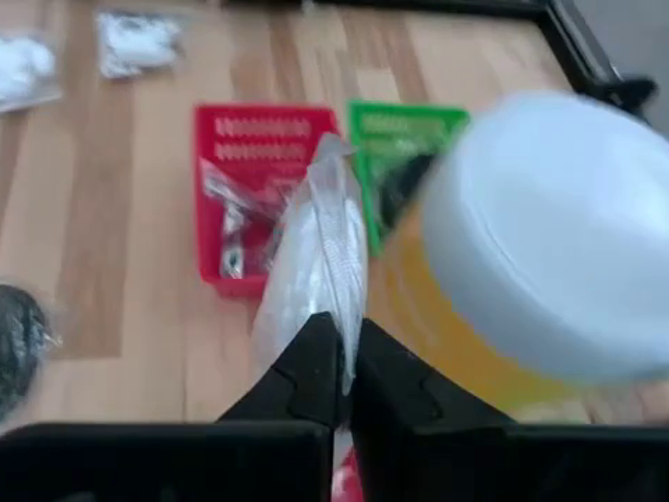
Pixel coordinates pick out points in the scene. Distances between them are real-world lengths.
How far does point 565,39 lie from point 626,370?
0.565 metres

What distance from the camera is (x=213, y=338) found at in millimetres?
314

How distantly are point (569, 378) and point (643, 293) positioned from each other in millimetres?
33

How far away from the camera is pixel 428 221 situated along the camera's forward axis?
0.509 feet

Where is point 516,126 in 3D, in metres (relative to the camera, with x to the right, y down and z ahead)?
(0.061, -0.042, 0.158)

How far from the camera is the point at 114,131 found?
0.378 m

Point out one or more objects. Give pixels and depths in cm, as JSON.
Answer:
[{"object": "white packet", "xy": [312, 274], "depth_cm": 11.3}]

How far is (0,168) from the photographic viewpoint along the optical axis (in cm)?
33.6

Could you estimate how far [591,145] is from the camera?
6.32 inches

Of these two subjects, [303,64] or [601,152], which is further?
[303,64]

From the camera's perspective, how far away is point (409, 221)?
0.174 metres

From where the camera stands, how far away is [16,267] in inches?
11.95

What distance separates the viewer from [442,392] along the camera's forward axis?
6.8cm

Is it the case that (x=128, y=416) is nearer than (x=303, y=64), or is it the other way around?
(x=128, y=416)

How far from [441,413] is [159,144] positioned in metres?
0.380

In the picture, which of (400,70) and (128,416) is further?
(400,70)

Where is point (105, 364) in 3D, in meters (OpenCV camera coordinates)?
(-0.154, 0.076, 0.289)

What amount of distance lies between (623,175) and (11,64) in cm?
44.6
